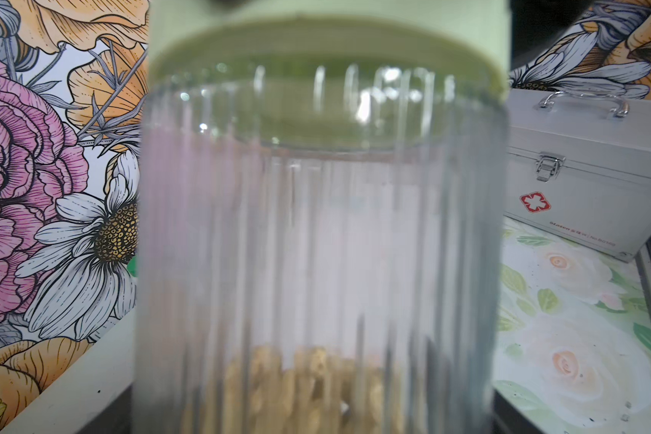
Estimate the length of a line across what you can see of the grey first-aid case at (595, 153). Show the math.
Physical size ≈ 21.0 cm
Edges: (587, 245), (600, 102)
Size in the image = √((600 - 587)² + (245 - 102)²) = 144 px
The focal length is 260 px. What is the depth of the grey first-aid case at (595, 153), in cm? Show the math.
Distance = focal length × physical size / size in the image = 260 × 21.0 / 144 = 37.9 cm
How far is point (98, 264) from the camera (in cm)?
43.9
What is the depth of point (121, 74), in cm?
41.6
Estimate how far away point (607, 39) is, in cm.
41.6
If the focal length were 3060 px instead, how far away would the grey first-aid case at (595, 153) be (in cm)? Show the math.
Distance = focal length × physical size / size in the image = 3060 × 21.0 / 144 = 446.2 cm
